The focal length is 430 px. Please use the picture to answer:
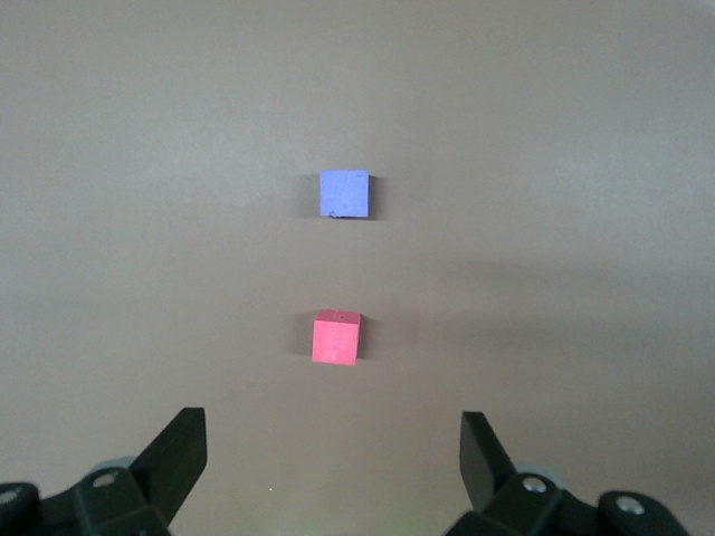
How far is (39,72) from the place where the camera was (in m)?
0.608

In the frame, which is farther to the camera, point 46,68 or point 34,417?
point 34,417

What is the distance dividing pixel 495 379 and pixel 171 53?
2.162 feet

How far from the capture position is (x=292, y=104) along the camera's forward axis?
0.600 m

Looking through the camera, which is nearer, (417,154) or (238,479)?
(417,154)

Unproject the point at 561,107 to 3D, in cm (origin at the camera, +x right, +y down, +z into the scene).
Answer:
(27.3, -22.5, 58.5)

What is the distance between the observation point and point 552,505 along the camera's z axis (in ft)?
0.322

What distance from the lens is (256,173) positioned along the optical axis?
2.021 ft

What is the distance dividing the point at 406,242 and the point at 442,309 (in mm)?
112

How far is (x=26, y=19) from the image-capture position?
598mm

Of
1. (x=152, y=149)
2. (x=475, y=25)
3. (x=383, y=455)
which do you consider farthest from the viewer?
(x=383, y=455)

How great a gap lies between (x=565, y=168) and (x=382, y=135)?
0.258 meters

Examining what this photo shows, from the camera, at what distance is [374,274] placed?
0.630 m

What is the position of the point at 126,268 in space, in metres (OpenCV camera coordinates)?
(-0.351, -0.006, 0.645)

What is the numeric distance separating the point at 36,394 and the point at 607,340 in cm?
88.4

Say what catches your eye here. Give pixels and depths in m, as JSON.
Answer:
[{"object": "blue-purple cube", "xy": [343, 193], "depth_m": 0.558}, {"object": "pinkish-red cube", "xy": [336, 337], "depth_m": 0.586}]

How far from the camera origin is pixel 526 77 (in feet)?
1.908

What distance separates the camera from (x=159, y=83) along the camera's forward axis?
1.979 feet
